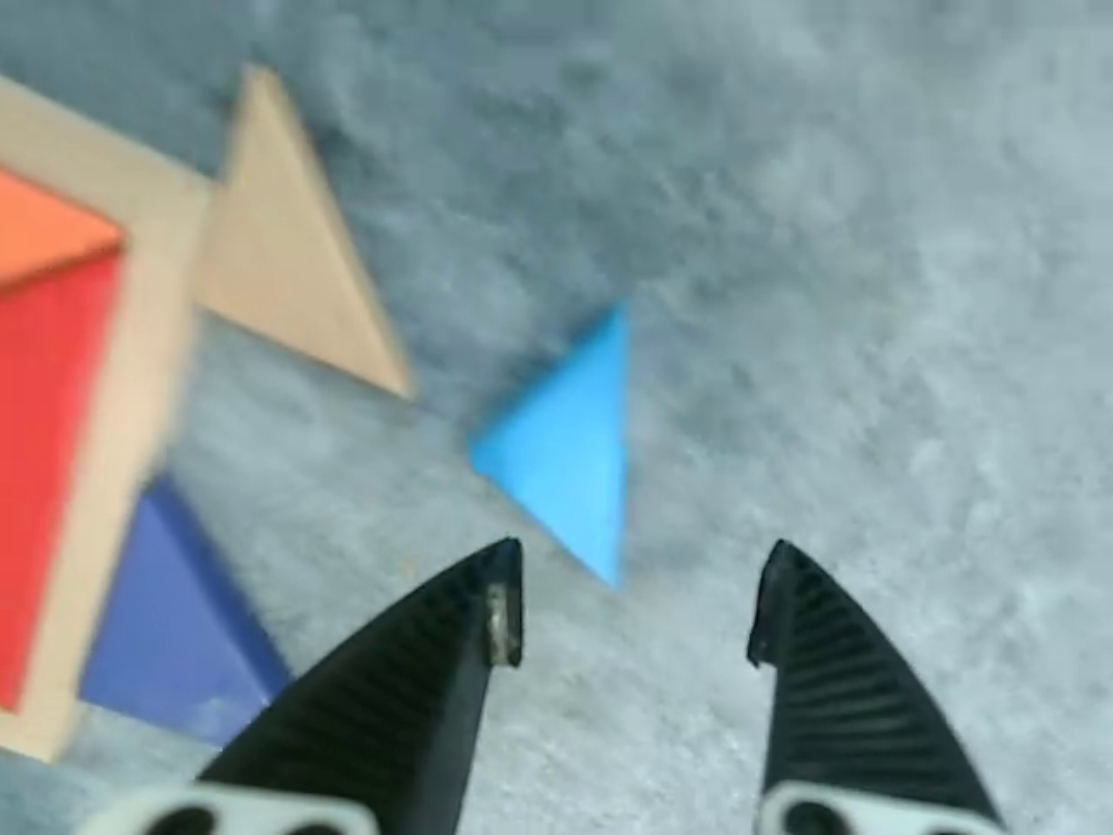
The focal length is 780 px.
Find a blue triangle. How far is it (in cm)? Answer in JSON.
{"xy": [564, 446], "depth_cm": 12.2}
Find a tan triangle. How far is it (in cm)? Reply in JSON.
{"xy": [296, 263], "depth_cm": 11.2}
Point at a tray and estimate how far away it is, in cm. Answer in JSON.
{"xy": [146, 348], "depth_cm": 11.8}
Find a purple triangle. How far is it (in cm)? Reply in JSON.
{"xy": [167, 627], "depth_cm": 13.9}
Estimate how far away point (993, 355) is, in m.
0.125
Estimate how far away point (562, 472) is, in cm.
12.3
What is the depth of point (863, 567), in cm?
14.1
